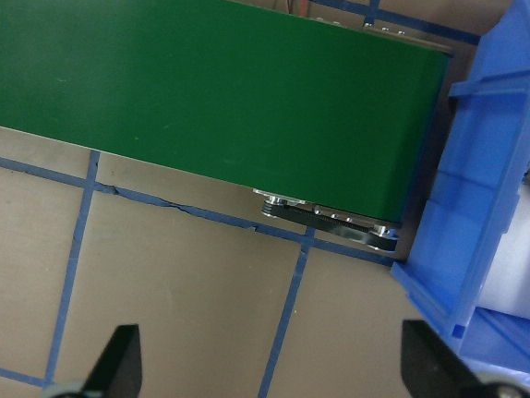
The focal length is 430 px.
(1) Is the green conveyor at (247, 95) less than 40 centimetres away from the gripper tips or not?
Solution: yep
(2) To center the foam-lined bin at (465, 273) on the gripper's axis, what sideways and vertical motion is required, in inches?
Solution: 6.5 inches to the right / 1.4 inches down
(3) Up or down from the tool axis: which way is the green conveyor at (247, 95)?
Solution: up
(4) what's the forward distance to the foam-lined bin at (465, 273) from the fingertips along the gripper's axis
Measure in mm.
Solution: 170 millimetres
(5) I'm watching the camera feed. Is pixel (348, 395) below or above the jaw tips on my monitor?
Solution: below
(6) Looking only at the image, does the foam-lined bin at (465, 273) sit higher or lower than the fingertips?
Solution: higher
